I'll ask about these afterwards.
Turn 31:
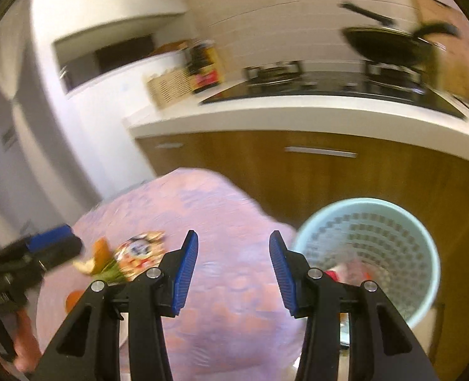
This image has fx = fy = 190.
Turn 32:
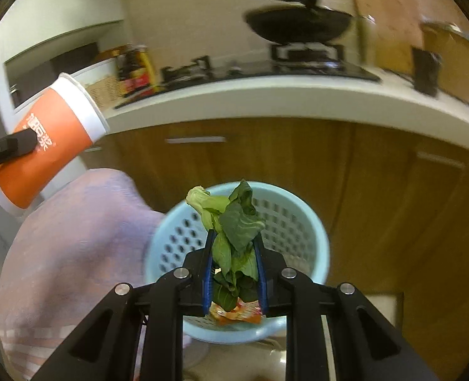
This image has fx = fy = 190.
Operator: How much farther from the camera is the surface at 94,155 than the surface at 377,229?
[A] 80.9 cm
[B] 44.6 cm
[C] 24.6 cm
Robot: [C] 24.6 cm
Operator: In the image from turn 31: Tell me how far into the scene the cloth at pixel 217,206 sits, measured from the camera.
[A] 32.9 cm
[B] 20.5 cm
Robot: [A] 32.9 cm
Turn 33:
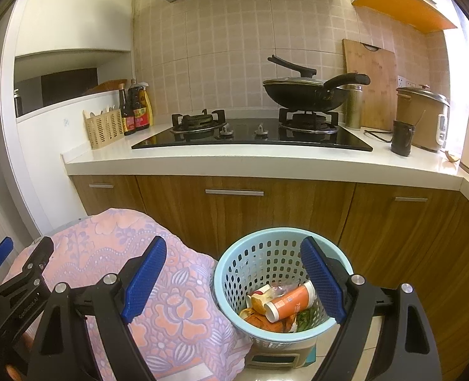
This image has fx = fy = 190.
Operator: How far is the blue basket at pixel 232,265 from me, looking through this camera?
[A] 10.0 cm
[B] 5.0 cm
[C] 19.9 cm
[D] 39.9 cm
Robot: [D] 39.9 cm
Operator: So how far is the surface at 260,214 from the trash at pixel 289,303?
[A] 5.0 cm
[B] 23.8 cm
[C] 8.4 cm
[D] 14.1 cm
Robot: [B] 23.8 cm
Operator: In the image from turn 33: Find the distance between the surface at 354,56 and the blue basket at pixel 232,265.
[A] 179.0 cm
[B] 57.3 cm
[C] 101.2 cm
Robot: [C] 101.2 cm
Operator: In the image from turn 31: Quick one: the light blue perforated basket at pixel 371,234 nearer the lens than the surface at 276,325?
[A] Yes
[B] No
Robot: [B] No
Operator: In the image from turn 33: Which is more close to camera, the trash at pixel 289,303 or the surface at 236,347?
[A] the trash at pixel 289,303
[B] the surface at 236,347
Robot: [B] the surface at 236,347
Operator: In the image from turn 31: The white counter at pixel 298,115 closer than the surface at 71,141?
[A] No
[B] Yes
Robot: [B] Yes
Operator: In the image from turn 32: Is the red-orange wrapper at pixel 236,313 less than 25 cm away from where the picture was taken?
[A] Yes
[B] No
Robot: [B] No
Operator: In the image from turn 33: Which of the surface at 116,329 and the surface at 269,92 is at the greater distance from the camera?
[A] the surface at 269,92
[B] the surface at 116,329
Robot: [A] the surface at 269,92
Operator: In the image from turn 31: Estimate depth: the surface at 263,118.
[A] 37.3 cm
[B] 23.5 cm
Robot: [A] 37.3 cm
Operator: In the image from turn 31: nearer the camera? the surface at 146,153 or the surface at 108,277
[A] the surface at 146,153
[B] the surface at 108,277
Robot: [B] the surface at 108,277
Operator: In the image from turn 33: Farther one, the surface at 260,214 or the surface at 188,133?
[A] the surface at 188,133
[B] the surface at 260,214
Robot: [A] the surface at 188,133
